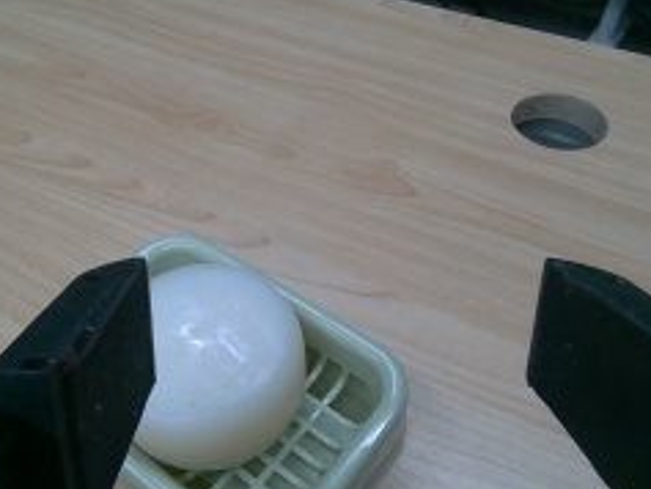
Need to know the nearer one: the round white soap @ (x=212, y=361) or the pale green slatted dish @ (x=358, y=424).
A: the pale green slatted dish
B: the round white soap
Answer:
B
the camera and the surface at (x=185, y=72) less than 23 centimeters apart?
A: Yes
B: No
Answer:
B
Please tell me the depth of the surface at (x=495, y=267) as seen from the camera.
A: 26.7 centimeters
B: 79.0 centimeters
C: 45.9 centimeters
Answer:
A
